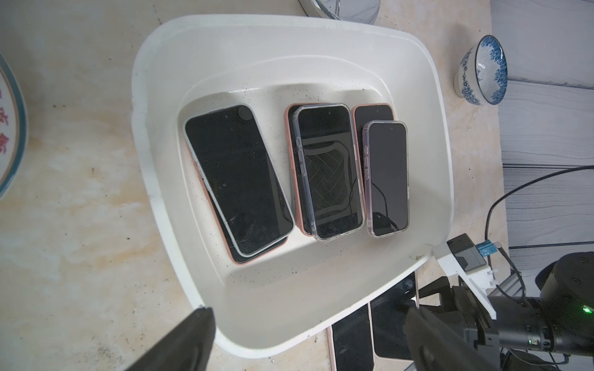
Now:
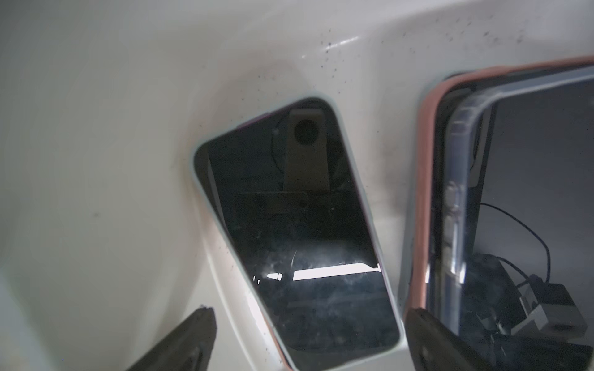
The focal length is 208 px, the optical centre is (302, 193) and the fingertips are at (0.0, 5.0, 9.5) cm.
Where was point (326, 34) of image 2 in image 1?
[245, 85]
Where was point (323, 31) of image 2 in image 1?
[243, 83]
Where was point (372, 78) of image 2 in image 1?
[266, 104]
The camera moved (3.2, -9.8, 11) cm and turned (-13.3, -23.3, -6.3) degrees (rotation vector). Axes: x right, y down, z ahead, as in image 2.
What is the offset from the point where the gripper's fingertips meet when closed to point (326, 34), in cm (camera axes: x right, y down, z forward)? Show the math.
Match in image 1: (245, 85)
Lens distortion: small
Without the rotation = (245, 85) rotated by (13.3, 23.3, 6.3) degrees = (346, 15)
Shift in x = 346 - 326 = 20 px
Pixels from centre = 346 - 302 = 44 px
Depth = (focal length * move right - pixels from centre * move ahead) / shift = (208 * 3.2 - 44 * 11) / 20 = (665.6 - 484) / 20 = 181.6 / 20 = 9.1 cm
Right of the camera: about 1.1 cm
Down from the camera: about -6.5 cm
From the fingertips = (right, down, depth) - fingertips = (1.1, -6.5, 9.1) - (0.0, 5.0, 9.5) = (1.1, -11.5, -0.4) cm
Would closing now pinch that exact spot? no
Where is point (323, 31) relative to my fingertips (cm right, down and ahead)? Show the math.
Match in image 1: (243, 83)
Lens distortion: small, but non-square pixels can throw off triangulation
Depth by eye: about 9.7 cm
Right of the camera: about 1.0 cm
Down from the camera: about -7.1 cm
From the fingertips = (right, down, depth) - fingertips = (1.0, -7.1, 9.7) - (0.0, 5.0, 9.5) = (1.0, -12.1, 0.2) cm
Would closing now pinch that exact spot? no
